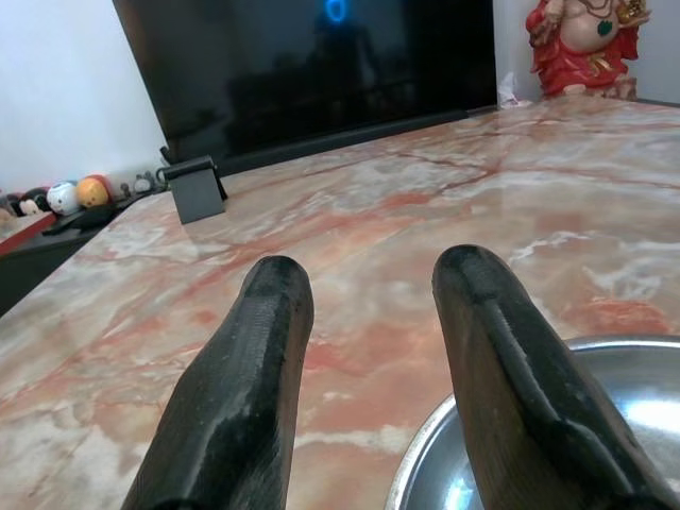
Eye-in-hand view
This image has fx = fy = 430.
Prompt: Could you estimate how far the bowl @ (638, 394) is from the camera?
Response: 184 millimetres

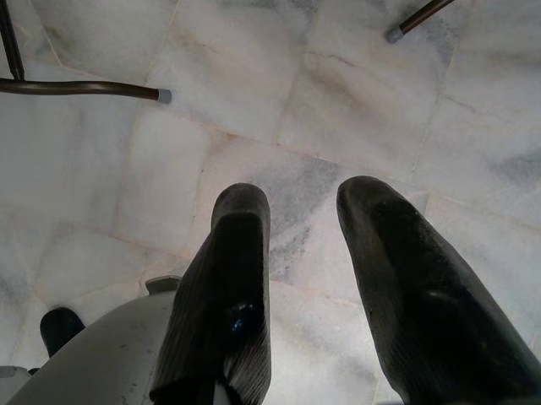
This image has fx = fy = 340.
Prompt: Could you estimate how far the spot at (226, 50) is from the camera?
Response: 673 millimetres

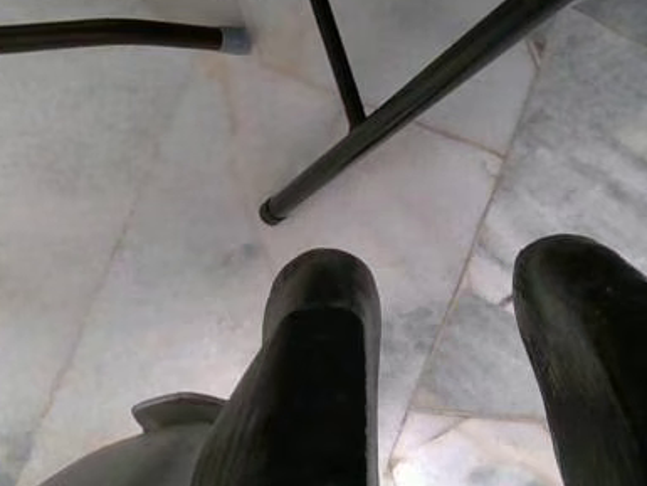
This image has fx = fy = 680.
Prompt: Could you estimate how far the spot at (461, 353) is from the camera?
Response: 632 millimetres

